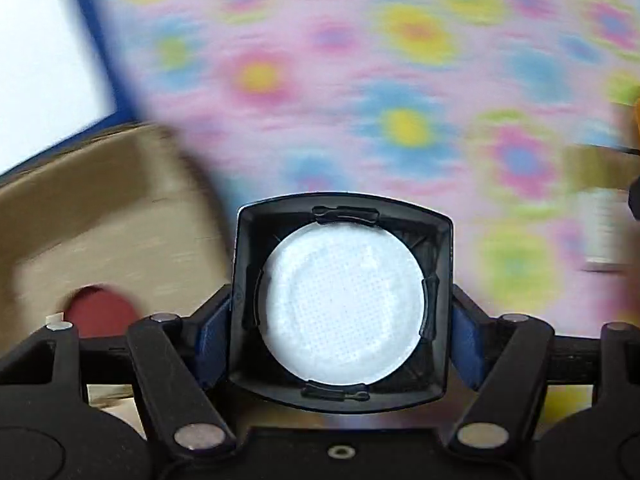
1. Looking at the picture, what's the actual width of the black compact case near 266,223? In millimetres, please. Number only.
60
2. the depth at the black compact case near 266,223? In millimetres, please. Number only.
134
